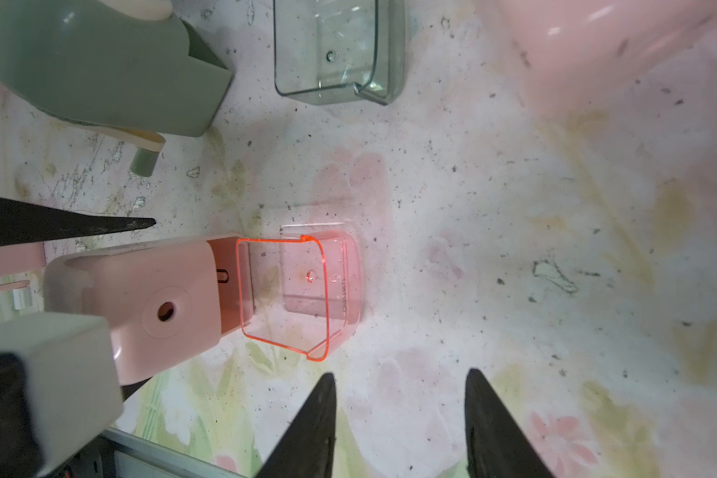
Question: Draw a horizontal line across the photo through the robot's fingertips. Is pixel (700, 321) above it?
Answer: Yes

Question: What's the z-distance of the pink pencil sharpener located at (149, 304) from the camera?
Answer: 138 mm

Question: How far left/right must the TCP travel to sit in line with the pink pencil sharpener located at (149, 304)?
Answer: Left 111 mm

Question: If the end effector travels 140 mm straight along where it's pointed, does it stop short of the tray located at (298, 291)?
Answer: No

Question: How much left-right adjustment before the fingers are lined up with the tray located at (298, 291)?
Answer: Left 61 mm

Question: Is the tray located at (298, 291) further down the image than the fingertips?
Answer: No

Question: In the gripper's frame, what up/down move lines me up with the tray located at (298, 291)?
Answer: Down 37 mm

